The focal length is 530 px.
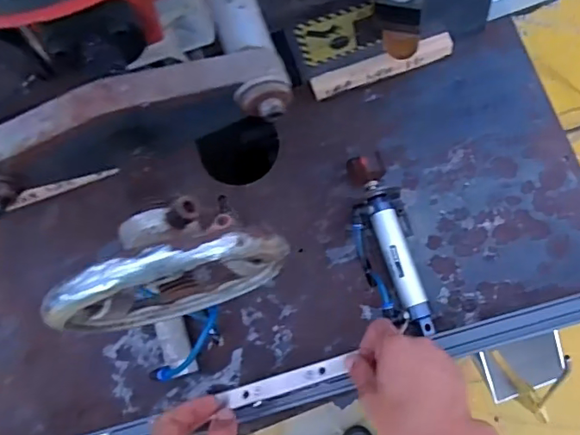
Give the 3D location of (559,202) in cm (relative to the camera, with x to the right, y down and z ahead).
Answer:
(32.7, -1.9, 59.2)

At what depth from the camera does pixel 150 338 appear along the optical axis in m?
0.654

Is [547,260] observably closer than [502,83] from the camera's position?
Yes

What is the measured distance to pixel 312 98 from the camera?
0.686m

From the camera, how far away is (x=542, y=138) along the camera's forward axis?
2.017 ft

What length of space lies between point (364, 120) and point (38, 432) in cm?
52.0

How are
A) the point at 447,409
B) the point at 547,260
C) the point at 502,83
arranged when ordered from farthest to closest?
the point at 502,83 > the point at 547,260 > the point at 447,409

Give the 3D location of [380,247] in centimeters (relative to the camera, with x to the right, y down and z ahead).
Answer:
(10.7, 3.5, 60.4)

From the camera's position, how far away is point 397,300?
23.42 inches

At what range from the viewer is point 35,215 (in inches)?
27.95

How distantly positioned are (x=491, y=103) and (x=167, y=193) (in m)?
0.415

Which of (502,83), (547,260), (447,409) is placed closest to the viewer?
(447,409)

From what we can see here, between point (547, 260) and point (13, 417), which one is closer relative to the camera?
point (547, 260)

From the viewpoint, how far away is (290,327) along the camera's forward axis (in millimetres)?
626

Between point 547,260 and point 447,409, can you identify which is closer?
point 447,409

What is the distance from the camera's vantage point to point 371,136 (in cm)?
66.8

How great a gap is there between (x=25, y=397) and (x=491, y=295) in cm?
54.1

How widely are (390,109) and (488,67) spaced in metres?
0.136

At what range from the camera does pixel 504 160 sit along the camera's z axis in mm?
623

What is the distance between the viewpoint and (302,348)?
619 millimetres

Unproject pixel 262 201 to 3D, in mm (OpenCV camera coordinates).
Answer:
(-27, -17, 674)

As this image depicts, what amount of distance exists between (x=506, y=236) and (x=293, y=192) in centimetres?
26.6

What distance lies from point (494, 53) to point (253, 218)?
0.369 m
